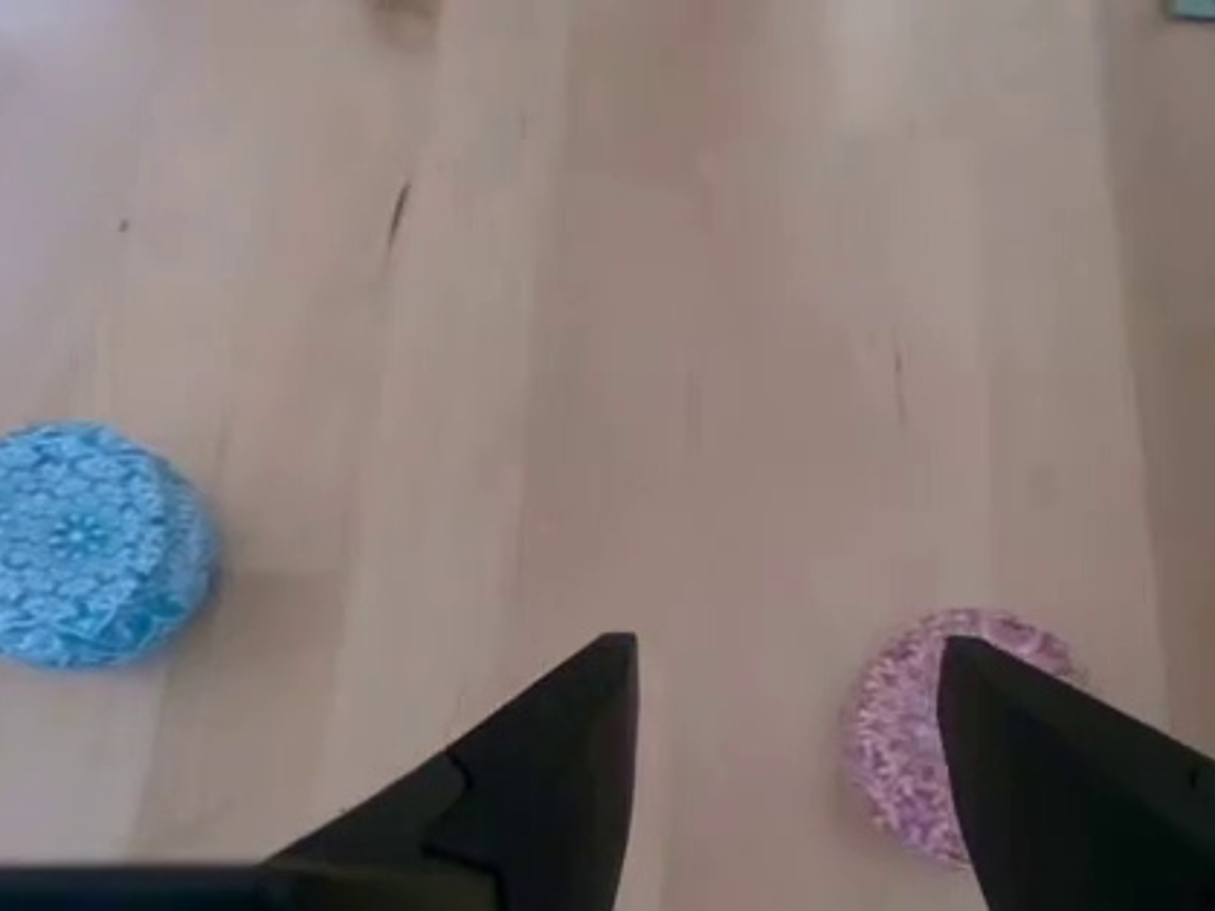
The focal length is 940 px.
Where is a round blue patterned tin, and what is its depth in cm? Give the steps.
Pixel: (68, 541)
Opposite edges: (68, 425), (68, 665)
Size in the image = 665 - 425 = 240 px
Actual size ≈ 6.1 cm
Depth = focal length × actual size / size in the image = 940 × 6.1 / 240 = 23.9 cm
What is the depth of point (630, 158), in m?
0.314
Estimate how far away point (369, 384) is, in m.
0.287
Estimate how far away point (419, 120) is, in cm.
31.7
